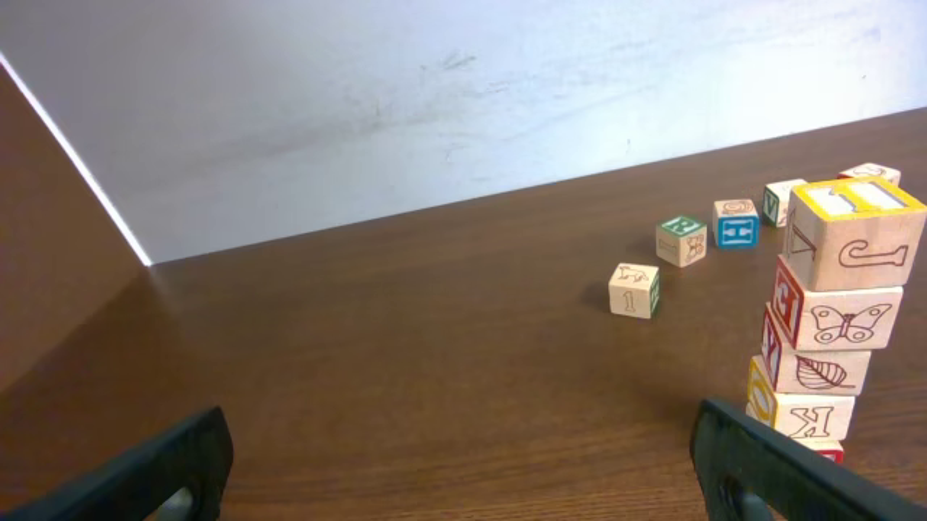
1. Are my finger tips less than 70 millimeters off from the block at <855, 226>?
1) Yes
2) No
2)
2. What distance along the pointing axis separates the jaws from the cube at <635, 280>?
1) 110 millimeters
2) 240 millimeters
2)
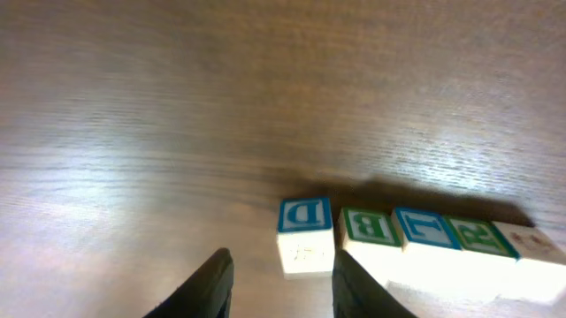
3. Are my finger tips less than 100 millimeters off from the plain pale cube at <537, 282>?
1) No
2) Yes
1)
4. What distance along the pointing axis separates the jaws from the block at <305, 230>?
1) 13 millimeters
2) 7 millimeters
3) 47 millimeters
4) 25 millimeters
3)
